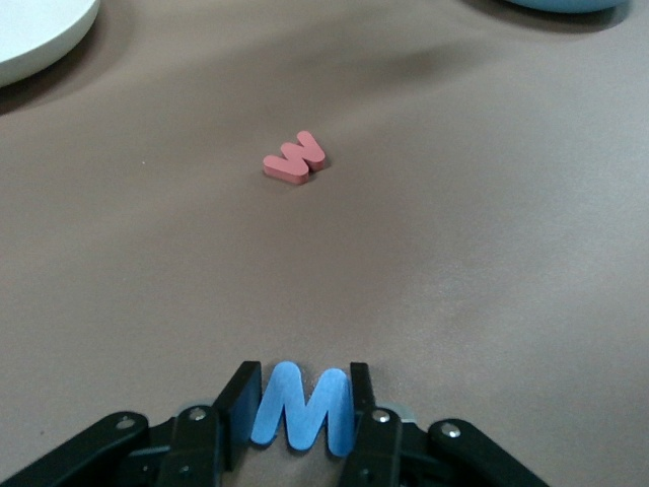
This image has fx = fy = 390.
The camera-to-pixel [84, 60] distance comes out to 10.2 inches.
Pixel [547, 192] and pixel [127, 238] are 9.2 inches apart.
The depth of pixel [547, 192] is 9.1 inches.
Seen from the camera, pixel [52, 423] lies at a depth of 5.8 inches.
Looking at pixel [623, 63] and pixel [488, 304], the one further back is pixel [623, 63].
